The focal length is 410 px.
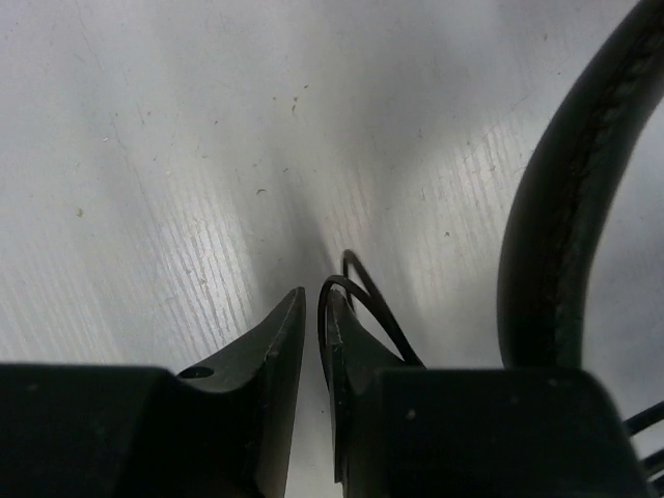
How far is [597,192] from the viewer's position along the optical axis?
6.6 centimetres

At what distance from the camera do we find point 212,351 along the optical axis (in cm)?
15.4

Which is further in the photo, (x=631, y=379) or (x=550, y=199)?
(x=631, y=379)

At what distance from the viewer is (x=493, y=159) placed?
0.154 metres

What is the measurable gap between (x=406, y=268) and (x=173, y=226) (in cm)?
8.8

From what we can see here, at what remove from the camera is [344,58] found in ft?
0.482

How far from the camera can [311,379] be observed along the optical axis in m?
0.158

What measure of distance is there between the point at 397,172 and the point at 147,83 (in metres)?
0.095

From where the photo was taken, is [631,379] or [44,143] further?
[631,379]

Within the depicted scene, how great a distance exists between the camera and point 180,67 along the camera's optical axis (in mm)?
143

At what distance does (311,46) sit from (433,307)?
0.107 metres

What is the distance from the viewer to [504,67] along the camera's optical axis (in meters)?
0.151

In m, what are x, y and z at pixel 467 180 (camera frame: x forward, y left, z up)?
(0.154, -0.051, 0.029)

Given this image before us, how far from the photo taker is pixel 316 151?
14.9 centimetres

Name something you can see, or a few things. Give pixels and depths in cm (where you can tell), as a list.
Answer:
- cord (363, 296)
- headband (555, 197): 6.7 cm

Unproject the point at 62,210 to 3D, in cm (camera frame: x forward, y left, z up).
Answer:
(14.5, 9.7, 1.6)

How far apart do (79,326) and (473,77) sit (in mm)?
174
